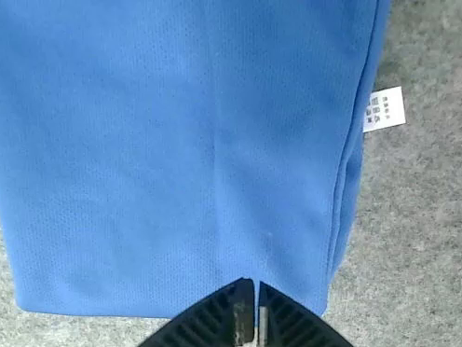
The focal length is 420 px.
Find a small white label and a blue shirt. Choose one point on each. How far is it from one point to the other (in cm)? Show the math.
Small white label: pixel (383, 108), depth ≈ 16.2 cm
Blue shirt: pixel (182, 139), depth ≈ 16.1 cm
Offset in the image plane ≈ 7.8 cm
Depth offset = 16.2 − 16.1 = 0.1 cm
Total distance = √(offset in the image plane² + depth offset²) = √(7.8² + 0.1²) = 7.8 cm
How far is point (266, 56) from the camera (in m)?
0.145
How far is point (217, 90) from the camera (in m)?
0.152
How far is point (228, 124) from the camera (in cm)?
15.6
